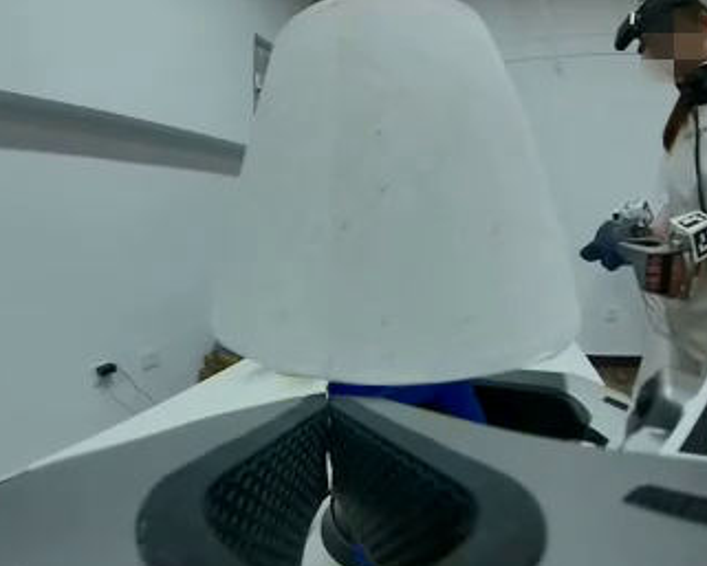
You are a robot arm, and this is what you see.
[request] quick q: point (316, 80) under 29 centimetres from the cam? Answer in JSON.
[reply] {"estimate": true}
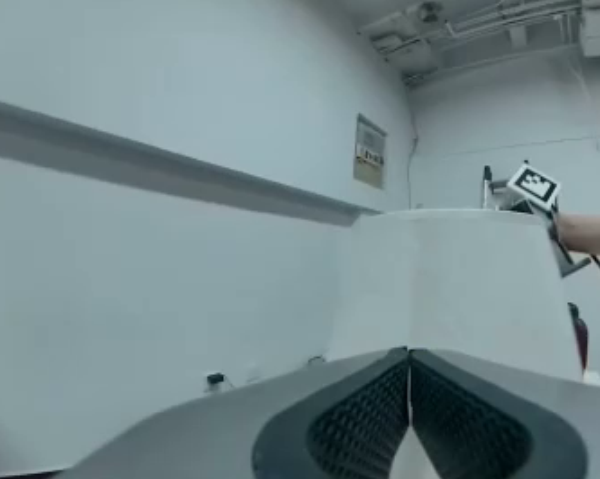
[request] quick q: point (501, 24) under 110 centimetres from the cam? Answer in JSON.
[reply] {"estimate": false}
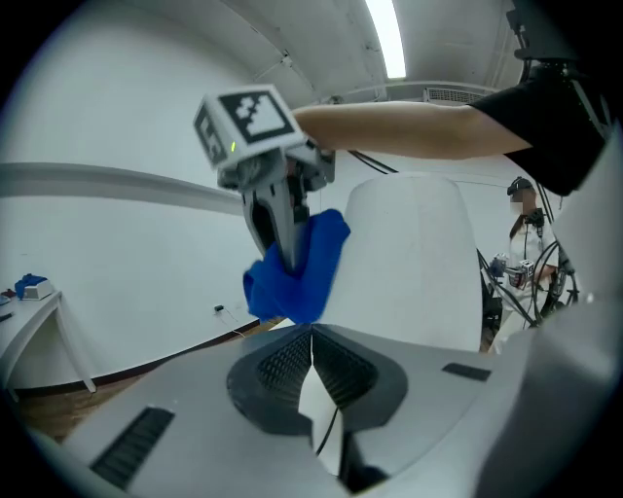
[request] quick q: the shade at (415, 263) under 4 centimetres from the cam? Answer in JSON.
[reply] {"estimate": false}
